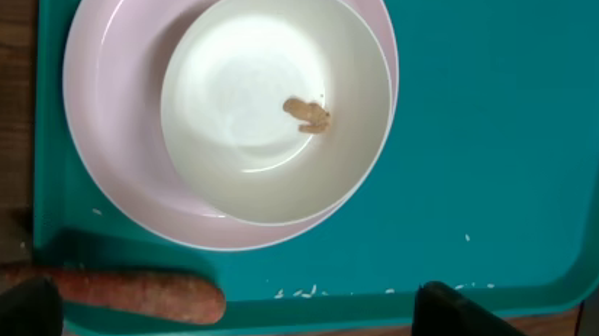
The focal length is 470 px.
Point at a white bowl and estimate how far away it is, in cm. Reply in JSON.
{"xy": [282, 45], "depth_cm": 26.8}
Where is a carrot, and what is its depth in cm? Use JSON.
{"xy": [177, 297], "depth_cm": 25.8}
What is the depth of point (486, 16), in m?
0.311
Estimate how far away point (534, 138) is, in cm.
33.8
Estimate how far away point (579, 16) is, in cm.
33.0
